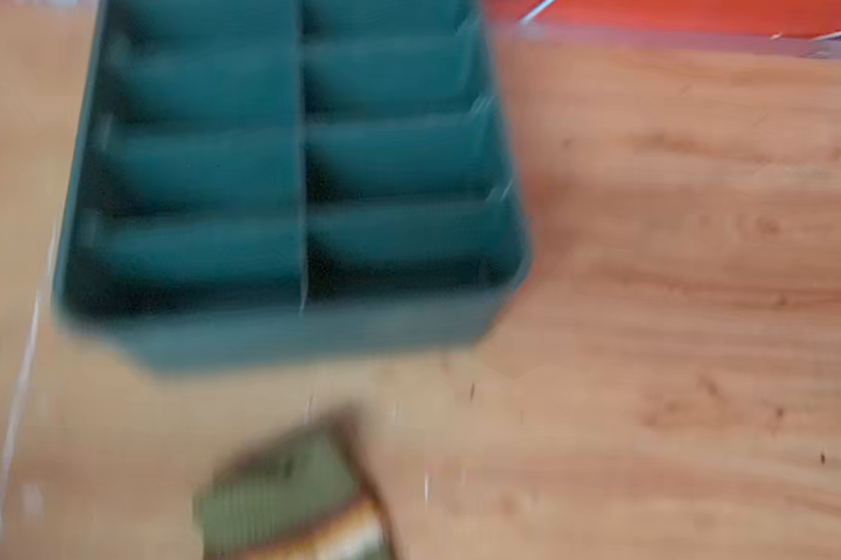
the olive cuff long side = 7.8 cm
the olive cuff width estimate = 4.4 cm
the olive cuff located at (x=284, y=489) ↔ the tray located at (x=314, y=329) distance = 7.6 cm
